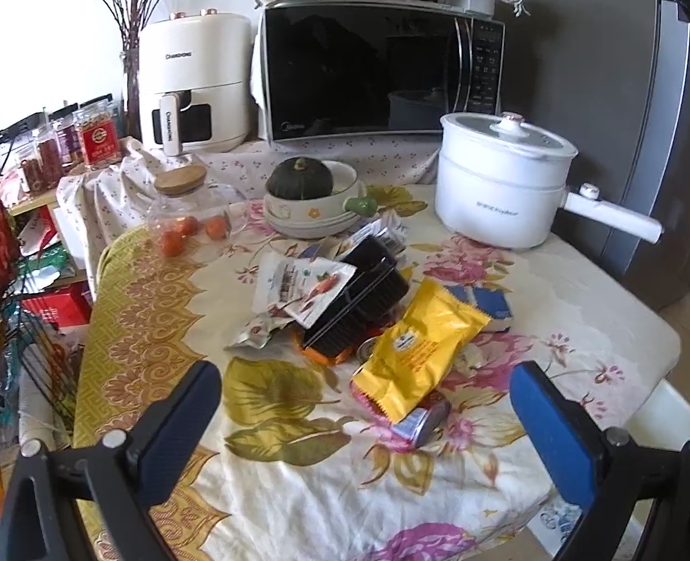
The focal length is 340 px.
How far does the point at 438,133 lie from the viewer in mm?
645

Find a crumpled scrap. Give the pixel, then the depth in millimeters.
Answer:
(257,330), 355 millimeters

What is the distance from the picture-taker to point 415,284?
44.6cm

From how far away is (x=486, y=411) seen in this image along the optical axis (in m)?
0.291

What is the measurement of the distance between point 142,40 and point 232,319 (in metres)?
0.574

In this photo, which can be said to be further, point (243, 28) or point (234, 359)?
point (243, 28)

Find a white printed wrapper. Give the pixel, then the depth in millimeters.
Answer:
(303,285), 364 millimeters

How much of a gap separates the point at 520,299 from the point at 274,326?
316mm

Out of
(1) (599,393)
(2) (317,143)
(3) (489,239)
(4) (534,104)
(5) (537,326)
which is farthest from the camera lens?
(4) (534,104)

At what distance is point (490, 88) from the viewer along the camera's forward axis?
0.551m

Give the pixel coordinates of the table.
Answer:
(144, 319)

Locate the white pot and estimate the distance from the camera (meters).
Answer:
(499, 184), 0.439 meters

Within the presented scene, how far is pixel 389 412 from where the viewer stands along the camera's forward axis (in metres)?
0.264

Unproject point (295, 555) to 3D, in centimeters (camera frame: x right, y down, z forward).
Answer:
(-4.1, 20.9, 19.8)

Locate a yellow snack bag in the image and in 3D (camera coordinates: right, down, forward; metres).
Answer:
(422, 348), at (0.069, 0.062, 0.299)

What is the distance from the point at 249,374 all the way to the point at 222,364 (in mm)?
35

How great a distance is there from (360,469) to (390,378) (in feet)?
0.278

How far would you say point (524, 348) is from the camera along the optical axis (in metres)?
0.350

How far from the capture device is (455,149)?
0.470 meters

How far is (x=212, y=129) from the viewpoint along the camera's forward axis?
22.93 inches

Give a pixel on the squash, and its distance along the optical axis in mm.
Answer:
(312, 195), 498 mm

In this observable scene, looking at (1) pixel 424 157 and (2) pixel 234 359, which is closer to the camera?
(2) pixel 234 359

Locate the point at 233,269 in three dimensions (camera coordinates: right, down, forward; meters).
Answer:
(-0.159, -0.016, 0.475)
